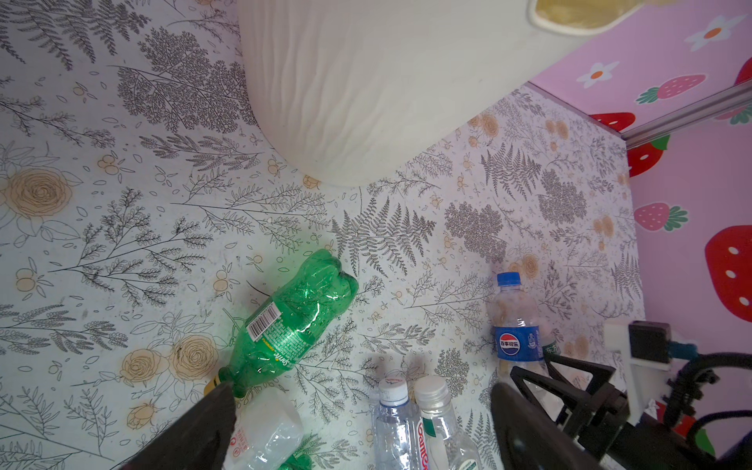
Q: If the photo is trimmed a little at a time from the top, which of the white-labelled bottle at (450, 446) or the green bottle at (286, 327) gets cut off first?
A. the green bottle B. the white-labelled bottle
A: A.
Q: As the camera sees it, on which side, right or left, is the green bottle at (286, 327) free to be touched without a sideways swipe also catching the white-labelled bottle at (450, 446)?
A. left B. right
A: A.
